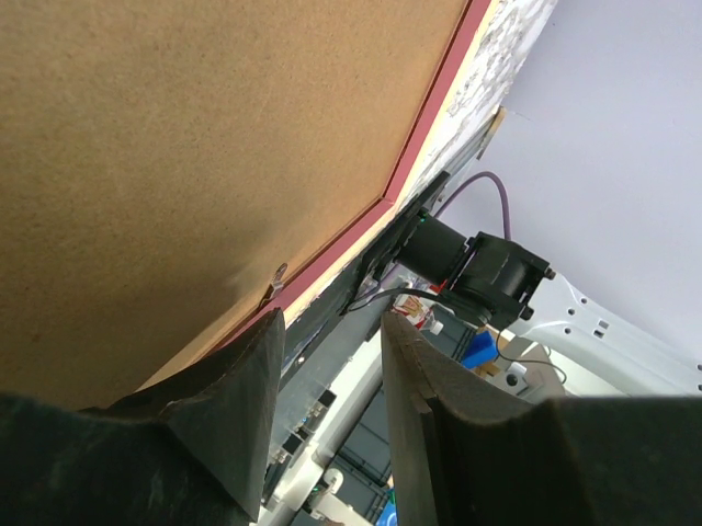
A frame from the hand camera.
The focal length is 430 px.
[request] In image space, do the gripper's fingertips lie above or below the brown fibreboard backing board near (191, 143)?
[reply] In the image, the gripper's fingertips are below the brown fibreboard backing board near (191, 143).
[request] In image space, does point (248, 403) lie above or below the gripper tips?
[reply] In the frame, point (248, 403) is below the gripper tips.
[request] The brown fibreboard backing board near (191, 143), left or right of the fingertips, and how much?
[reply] 0.024 metres left, more or less.
